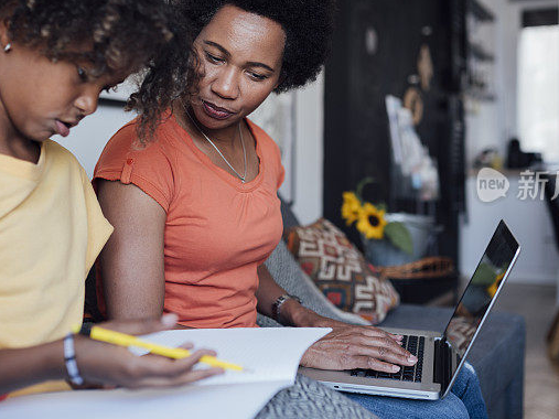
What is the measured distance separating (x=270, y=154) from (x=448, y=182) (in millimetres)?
4028

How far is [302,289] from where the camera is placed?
2.16 m

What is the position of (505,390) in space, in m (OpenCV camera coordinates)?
(0.68, 0.55, 2.24)

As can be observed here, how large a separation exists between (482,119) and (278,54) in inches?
211

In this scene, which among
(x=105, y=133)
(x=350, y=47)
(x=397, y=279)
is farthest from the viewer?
(x=350, y=47)

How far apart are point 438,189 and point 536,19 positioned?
2226mm

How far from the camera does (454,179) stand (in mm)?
5494

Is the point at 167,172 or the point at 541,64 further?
the point at 541,64

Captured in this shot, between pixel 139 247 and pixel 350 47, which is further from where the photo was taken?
pixel 350 47

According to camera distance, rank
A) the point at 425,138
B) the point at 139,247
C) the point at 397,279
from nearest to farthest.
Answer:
the point at 139,247 → the point at 397,279 → the point at 425,138

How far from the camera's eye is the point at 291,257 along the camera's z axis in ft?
7.22

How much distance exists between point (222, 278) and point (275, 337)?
300 millimetres

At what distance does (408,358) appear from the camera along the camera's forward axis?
4.33ft

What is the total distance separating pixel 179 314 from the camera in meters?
1.33

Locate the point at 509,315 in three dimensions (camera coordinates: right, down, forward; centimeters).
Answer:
(78, 36, 250)

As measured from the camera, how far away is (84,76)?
89cm

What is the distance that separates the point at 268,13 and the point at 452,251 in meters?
4.61

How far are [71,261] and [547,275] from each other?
18.5ft

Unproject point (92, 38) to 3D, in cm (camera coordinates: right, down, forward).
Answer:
(-22, -20, 86)

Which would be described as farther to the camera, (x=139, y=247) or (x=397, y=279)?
(x=397, y=279)

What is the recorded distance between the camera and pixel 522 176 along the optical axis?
18.5 feet

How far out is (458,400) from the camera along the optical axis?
1289 millimetres

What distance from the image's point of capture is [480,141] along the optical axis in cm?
646
